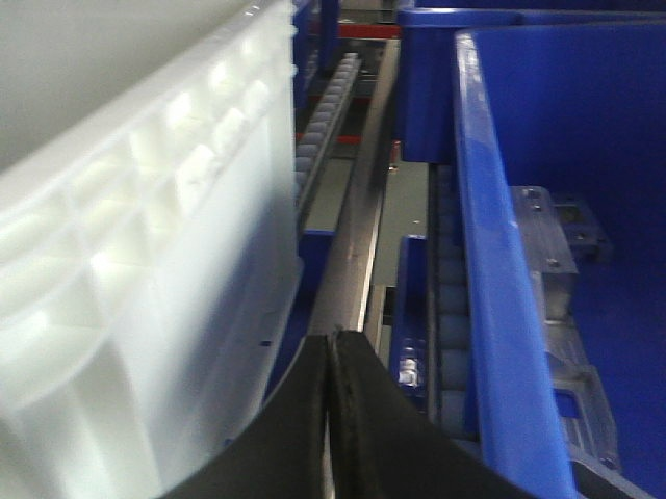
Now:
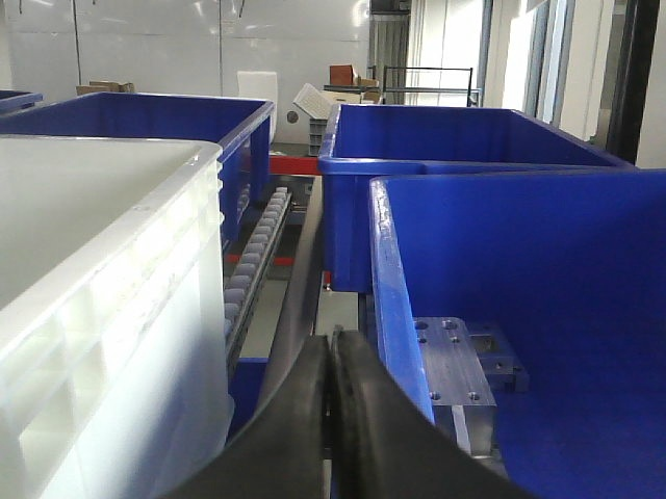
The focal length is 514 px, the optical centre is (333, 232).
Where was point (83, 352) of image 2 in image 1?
[157, 187]
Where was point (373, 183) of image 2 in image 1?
[459, 35]
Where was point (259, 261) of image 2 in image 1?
[326, 130]
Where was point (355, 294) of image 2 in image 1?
[426, 166]
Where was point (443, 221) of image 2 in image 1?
[537, 82]
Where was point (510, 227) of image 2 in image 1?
[615, 88]
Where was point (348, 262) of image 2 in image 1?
[422, 130]
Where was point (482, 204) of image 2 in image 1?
[585, 60]
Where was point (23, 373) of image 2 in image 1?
[95, 198]
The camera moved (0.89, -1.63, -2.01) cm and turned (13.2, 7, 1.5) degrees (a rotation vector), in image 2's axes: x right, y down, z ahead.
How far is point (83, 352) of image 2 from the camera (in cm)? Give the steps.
In image 1: (157, 187)
Lens distortion: small
Corrected for the turn = (157, 187) rotated by (-13.2, -7, -1.5) degrees = (82, 313)
Disparity in y = 313 − 352 = -39 px
Pixels from centre = 313 − 232 = 81 px
Depth = (focal length × move down − pixels from centre × move ahead) ÷ disparity = (514 × (-1.63) − 81 × (-2.01)) ÷ (-39) = (-837.82 − (-162.81)) ÷ (-39) = -675.01 ÷ (-39) = 17.3 cm
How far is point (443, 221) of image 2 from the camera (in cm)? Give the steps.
In image 1: (537, 82)
Lens distortion: small
Corrected for the turn = (537, 82) rotated by (-13.2, -7, -1.5) degrees = (459, 204)
Disparity in y = 204 − 221 = -17 px
Pixels from centre = 204 − 232 = -28 px
Depth = (focal length × move down − pixels from centre × move ahead) ÷ disparity = (514 × (-1.63) − (-28) × (-2.01)) ÷ (-17) = (-837.82 − 56.28) ÷ (-17) = -894.1 ÷ (-17) = 52.6 cm
